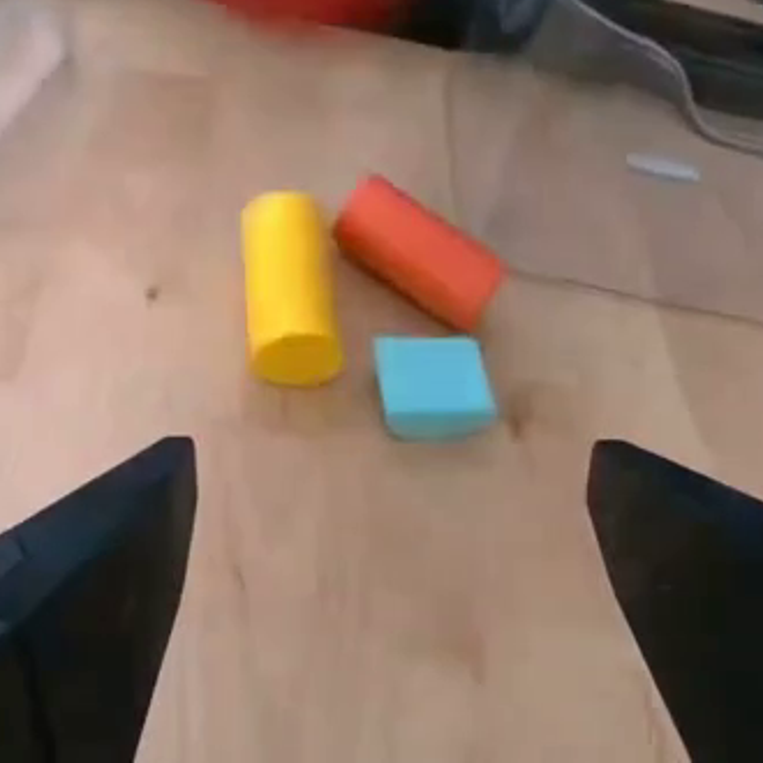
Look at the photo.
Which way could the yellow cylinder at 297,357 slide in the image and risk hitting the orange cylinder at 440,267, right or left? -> right
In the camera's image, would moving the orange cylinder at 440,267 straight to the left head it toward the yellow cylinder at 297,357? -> yes
